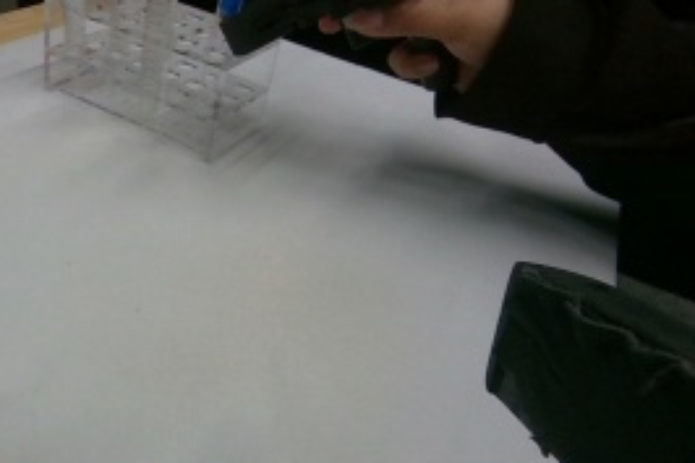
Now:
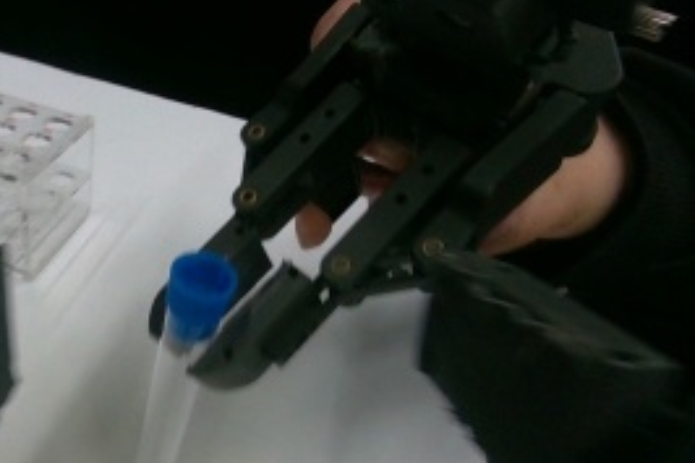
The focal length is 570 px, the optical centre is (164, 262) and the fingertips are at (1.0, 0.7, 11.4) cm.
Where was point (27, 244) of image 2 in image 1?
[213, 131]
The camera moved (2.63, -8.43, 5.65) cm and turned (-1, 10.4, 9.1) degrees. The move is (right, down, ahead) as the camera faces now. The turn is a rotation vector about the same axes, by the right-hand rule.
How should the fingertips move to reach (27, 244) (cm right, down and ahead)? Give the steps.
Same point in image 1: (213, 131)
Lens distortion: small
Corrected for the turn = (213, 131) rotated by (1, -10.4, -9.1) degrees = (87, 122)
Shift in y = 122 - 244 = -122 px
Pixels from centre = 122 - 262 = -140 px
Depth = (focal length · move down - pixels from centre · move ahead) / shift = (570 · (-8.43) - (-140) · 5.65) / (-122) = (-4805.1 - (-791)) / (-122) = -4014.1 / (-122) = 32.9 cm
Right of the camera = (x - centre x) · depth / focal length = (27 - 164) · 32.9 / 570 = -7.9 cm
Down from the camera = (y - centre y) · depth / focal length = (244 - 262) · 32.9 / 570 = -1.0 cm
Offset = (right, down, depth) - fingertips = (-7.9, -1.0, 32.9) - (1.0, 0.7, 11.4) = (-8.9, -1.7, 21.5) cm
Between the fingers? no
